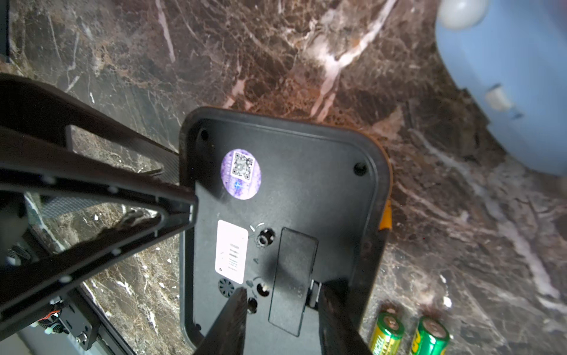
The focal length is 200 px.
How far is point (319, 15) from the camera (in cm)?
10.3
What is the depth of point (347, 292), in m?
0.085
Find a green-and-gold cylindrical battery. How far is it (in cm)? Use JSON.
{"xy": [388, 332], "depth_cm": 11.1}
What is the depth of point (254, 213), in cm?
9.9
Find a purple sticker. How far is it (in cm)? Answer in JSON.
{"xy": [241, 175], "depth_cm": 9.7}
